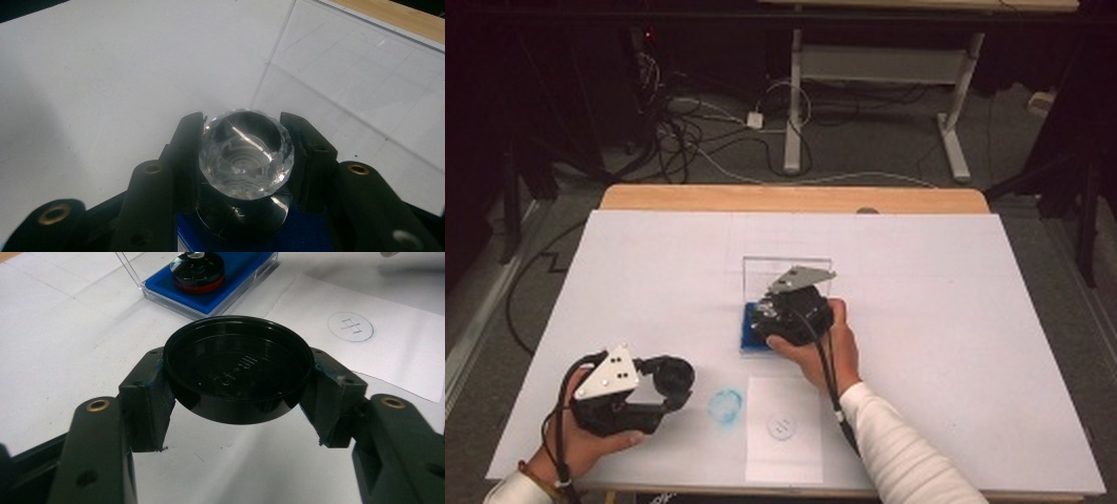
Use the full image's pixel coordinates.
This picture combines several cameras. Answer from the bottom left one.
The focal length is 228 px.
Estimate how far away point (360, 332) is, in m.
0.200
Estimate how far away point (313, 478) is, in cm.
13.5
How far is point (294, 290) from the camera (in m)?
0.239
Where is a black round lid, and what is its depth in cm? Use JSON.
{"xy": [237, 364], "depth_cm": 10.9}
